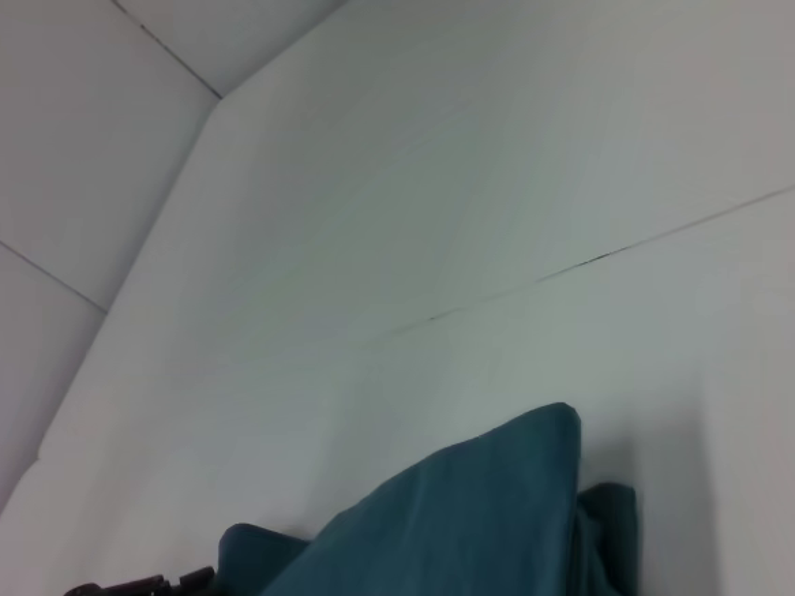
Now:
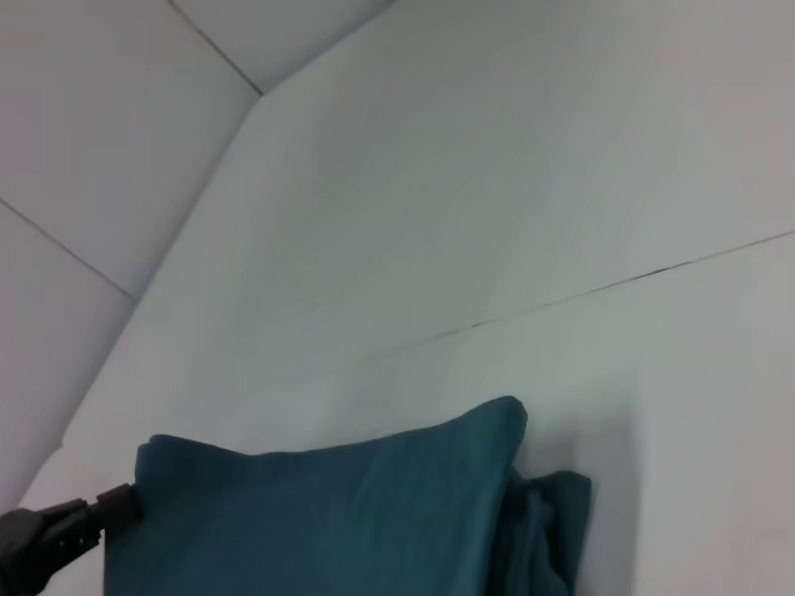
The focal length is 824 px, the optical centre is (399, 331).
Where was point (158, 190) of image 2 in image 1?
[122, 199]
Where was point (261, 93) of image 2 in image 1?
[219, 97]
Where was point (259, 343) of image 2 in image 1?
[228, 346]
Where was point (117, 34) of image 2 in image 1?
[72, 46]
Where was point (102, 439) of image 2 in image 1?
[79, 451]
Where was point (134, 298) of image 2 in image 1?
[104, 308]
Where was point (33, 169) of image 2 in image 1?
out of view
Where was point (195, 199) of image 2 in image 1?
[160, 206]
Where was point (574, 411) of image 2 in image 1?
[528, 394]
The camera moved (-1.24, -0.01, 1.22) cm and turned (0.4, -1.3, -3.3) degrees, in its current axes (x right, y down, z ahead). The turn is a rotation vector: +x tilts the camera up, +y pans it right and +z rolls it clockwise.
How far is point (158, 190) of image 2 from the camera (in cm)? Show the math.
Match in image 1: (122, 199)
Lens distortion: small
Corrected for the turn = (122, 199) rotated by (-0.4, 1.3, 3.3) degrees = (151, 191)
Shift in x = 151 - 158 = -7 px, too small to triangulate
Depth ≈ 107.9 cm
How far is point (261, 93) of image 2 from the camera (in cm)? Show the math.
Match in image 1: (219, 97)
Lens distortion: small
Corrected for the turn = (219, 97) rotated by (-0.4, 1.3, 3.3) degrees = (252, 95)
Shift in x = 252 - 261 = -9 px, too small to triangulate
Depth ≈ 120.7 cm
